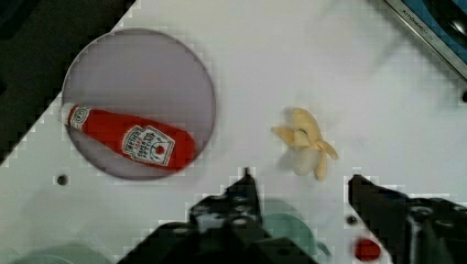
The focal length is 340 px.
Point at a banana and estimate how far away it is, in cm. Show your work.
Pixel: (304, 142)
Edges: (290, 155), (321, 134)
Size in pixels = sqrt((321 - 290)^2 + (155 - 134)^2) = 37 px
Actual size ≈ 6.2 cm
Distance from the camera = focal length * actual size / size in pixels = 340 * 6.2 / 37 = 57.0 cm
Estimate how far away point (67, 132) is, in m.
0.556
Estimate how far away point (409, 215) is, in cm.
12.4
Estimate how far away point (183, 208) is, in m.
0.569
